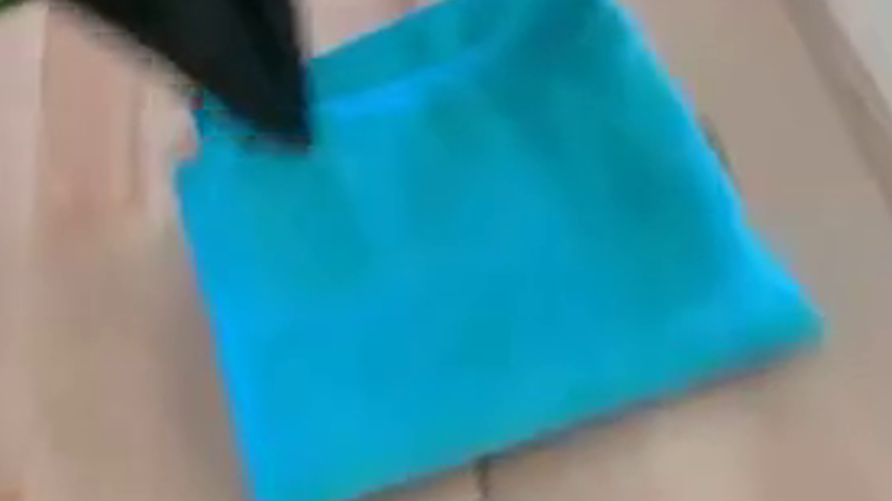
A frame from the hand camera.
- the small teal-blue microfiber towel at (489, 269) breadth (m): 0.144
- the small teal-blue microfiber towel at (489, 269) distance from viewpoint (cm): 28.5
